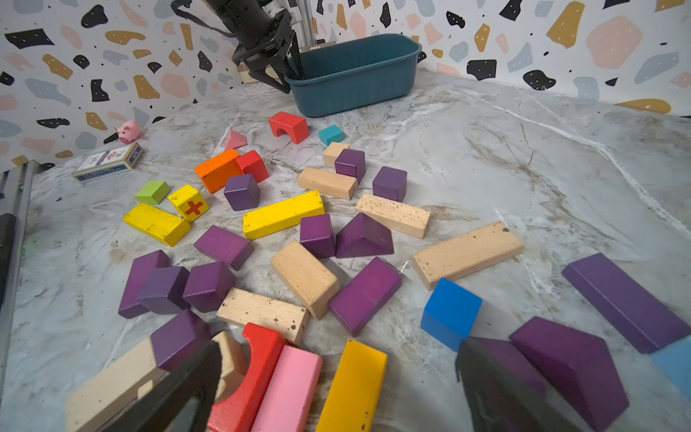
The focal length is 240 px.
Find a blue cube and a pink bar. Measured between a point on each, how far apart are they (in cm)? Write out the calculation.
Blue cube: at (452, 308), depth: about 16.4 cm
Pink bar: at (284, 410), depth: about 15.0 cm
Offset across the image: about 12.3 cm
Depth offset = 16.4 - 15.0 = 1.4 cm
Distance = sqrt(offset across the image^2 + depth offset^2) = sqrt(12.3^2 + 1.4^2) = 12.4 cm
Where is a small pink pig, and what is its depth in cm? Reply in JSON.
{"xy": [128, 131], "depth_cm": 48.4}
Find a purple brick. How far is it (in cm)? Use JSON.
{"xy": [154, 260], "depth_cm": 25.3}
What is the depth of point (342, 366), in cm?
16.3
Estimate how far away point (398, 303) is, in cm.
20.1
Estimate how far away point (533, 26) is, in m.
0.397
